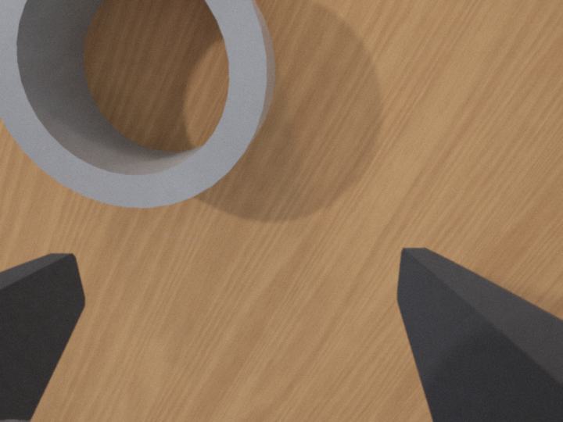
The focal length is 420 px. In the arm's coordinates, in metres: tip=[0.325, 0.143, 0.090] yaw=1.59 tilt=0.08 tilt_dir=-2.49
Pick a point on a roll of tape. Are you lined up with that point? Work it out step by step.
Roll of tape: at (80, 130)
Going straight down, the gripper lands at: (273, 163)
Gap right in the picture ≈ -0.079 m
Gap up in the picture ≈ 0.021 m
Picture right, in the arm's axes = (cos(yaw), sin(yaw)) = (cos(1.59), sin(1.59)) = (-0.019, 1.000)
Picture up, in the arm's axes = (-sin(yaw), cos(yaw)) = (-1.000, -0.019)
Move = gap right × picture right + gap up × picture up = -0.079 × (-0.019, 1.000) + 0.021 × (-1.000, -0.019) = (-0.019, -0.079) m
Target = tip + move = (0.325, 0.143) + (-0.019, -0.079) = (0.306, 0.064) m
Length of the move = √((-0.019)² + (-0.079)²) = 0.081 m
Lined up (within 0.02 m)? 0.081 ≥ 0.02, so no
